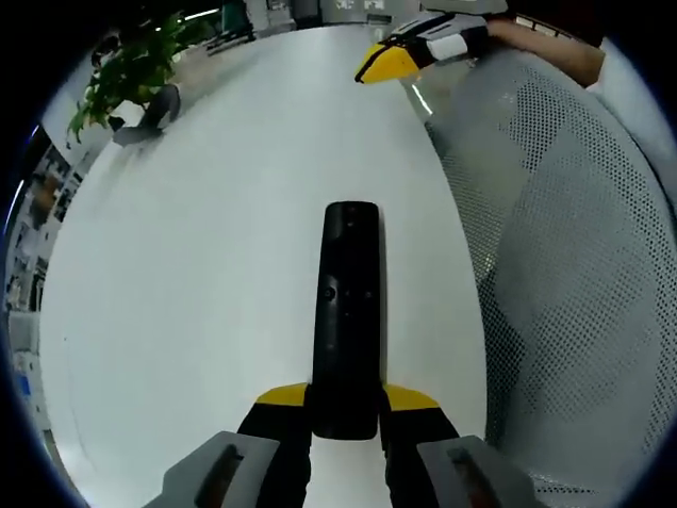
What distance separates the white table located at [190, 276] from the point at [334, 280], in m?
approx. 0.130 m
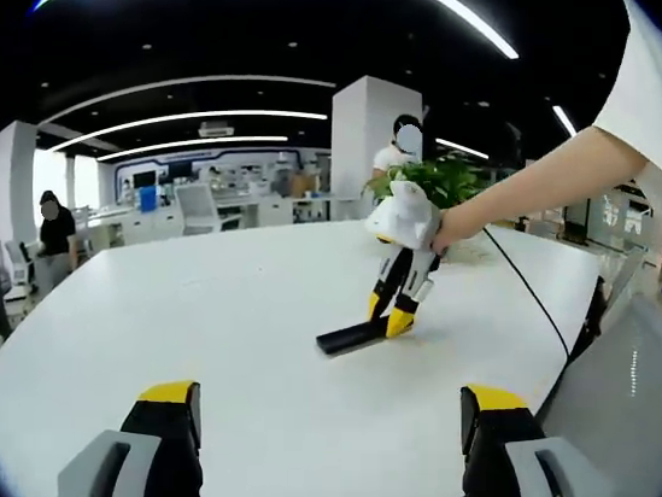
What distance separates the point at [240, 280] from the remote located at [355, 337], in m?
approx. 0.320 m
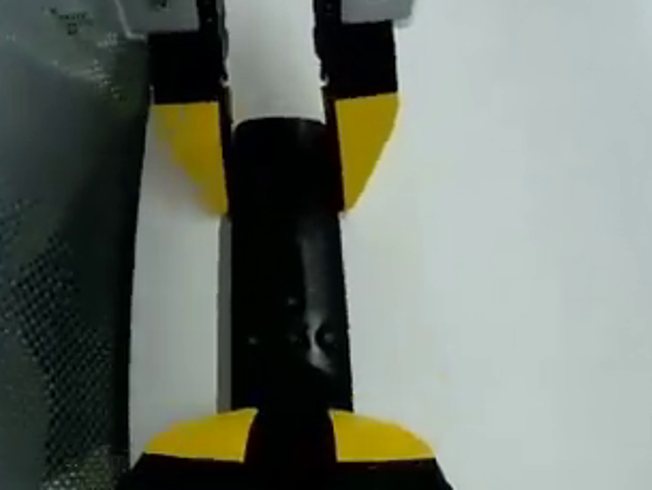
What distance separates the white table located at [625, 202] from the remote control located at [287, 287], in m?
approx. 0.167 m
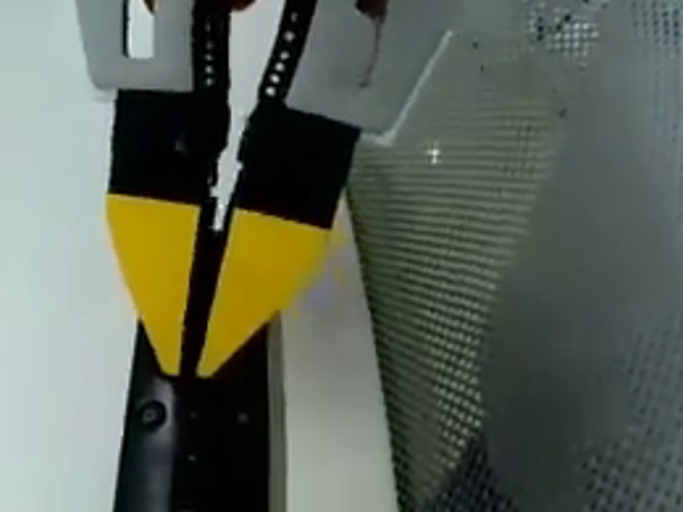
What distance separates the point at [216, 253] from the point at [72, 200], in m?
approx. 0.103 m
